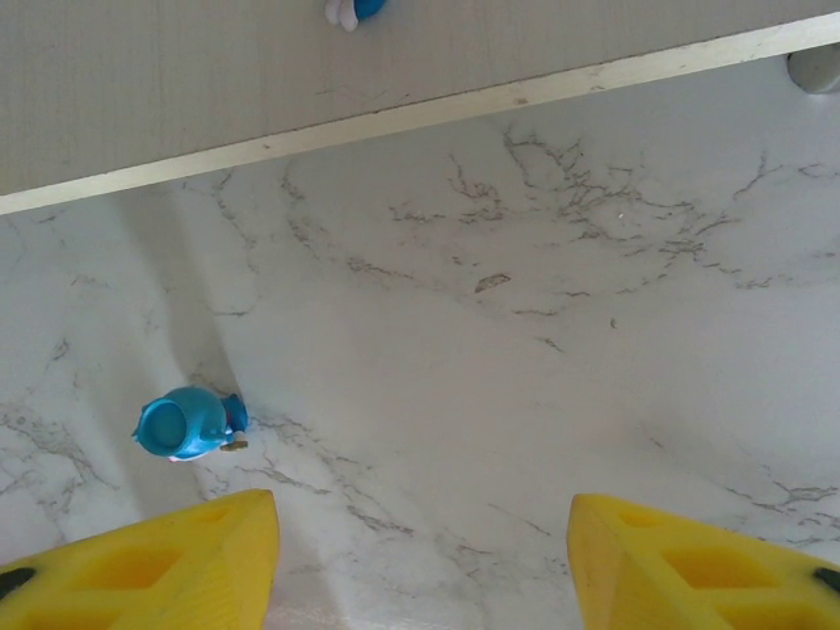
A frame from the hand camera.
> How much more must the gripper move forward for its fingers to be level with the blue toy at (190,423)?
approx. 0.088 m
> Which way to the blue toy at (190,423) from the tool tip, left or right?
left
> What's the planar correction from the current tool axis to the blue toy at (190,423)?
left: 0.087 m / down: 0.044 m
